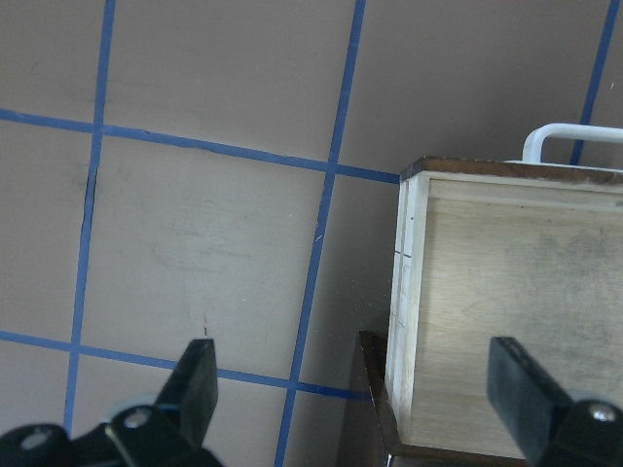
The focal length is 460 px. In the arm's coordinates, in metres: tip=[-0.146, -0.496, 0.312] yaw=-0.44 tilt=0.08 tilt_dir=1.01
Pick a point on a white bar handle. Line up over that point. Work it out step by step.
White bar handle: pixel (561, 130)
Going straight down, the gripper lands at: (334, 230)
Gap right in the picture ~ 0.179 m
Gap up in the picture ~ 0.090 m
Picture right, in the arm's axes = (cos(yaw), sin(yaw)) = (cos(-0.44), sin(-0.44)) = (0.905, -0.426)
Picture up, in the arm's axes = (-sin(yaw), cos(yaw)) = (0.426, 0.905)
Move = gap right * picture right + gap up * picture up = 0.179 * (0.905, -0.426) + 0.090 * (0.426, 0.905) = (0.200, 0.005) m
New position = tip + move = (-0.146, -0.496) + (0.200, 0.005) = (0.054, -0.491) m
Length of the move = sqrt(0.200**2 + 0.005**2) = 0.200 m
Already lined up (within 0.02 m)? 0.200 >= 0.02, so no
